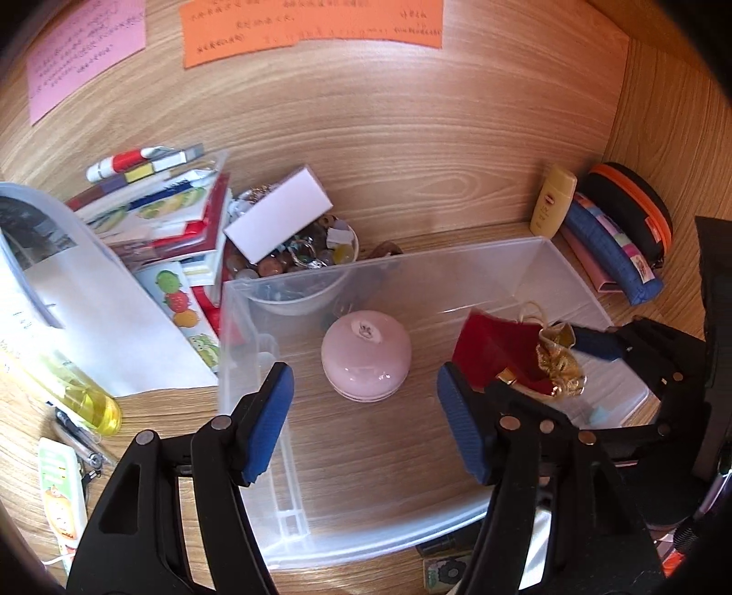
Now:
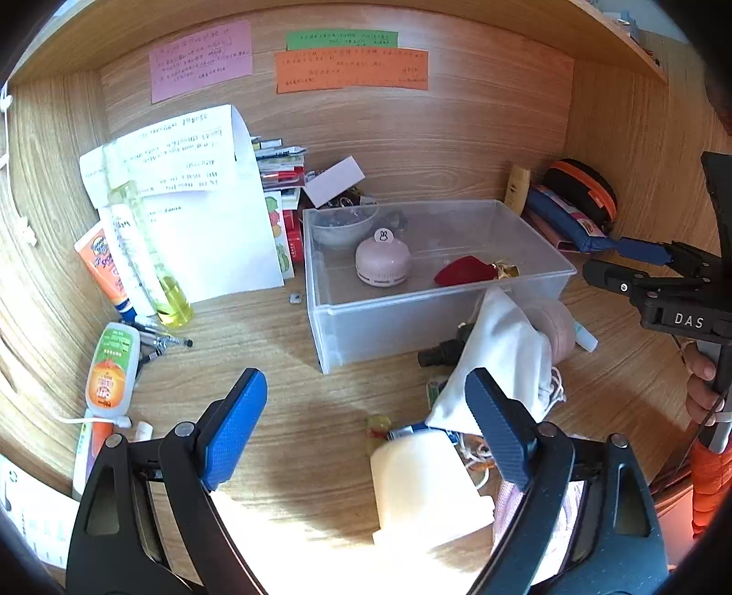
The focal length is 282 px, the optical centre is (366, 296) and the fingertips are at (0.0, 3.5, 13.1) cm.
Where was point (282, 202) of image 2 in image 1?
[188, 276]
